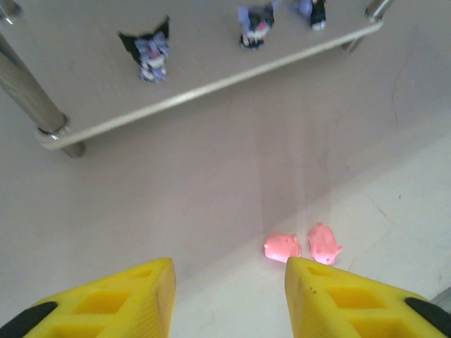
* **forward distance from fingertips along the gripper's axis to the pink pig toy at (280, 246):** 18 centimeters
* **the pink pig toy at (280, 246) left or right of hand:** right
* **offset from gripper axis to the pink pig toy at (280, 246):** 6 centimeters to the right and 14 centimeters down
